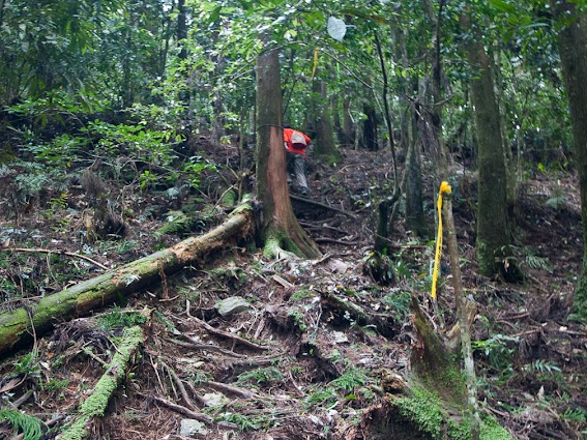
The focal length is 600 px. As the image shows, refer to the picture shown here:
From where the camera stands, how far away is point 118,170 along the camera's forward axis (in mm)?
9584

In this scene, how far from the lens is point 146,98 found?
12.6 meters

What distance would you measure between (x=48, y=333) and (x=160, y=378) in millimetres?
1071

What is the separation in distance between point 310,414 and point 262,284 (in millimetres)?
2973

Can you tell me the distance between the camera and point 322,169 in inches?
546

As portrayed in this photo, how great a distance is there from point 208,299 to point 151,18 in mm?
8367

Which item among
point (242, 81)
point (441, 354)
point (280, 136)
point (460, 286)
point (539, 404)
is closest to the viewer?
point (460, 286)

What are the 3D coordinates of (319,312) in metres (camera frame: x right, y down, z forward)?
(0.27, 0.98, 6.44)

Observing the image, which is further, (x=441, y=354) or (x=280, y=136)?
(x=280, y=136)

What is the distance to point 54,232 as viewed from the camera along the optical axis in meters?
7.32

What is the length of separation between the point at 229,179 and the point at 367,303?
4690 mm

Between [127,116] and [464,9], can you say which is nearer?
[464,9]

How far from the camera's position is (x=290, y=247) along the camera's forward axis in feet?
29.2

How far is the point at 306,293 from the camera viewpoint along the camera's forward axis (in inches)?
281

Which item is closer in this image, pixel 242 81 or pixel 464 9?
pixel 464 9

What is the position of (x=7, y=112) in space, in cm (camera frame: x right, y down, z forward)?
(-497, -187, 1028)

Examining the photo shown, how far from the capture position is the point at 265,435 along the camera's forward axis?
4.56 m

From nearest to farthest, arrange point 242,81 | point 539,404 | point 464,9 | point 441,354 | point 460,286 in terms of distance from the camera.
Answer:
point 460,286, point 441,354, point 539,404, point 464,9, point 242,81

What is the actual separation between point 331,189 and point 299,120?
3.69m

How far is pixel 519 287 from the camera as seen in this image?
869 cm

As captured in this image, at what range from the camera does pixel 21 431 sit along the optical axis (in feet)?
13.0

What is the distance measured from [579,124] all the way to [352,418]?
185 inches

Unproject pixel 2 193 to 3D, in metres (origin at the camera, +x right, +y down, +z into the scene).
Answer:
(-3.34, -0.31, 6.75)
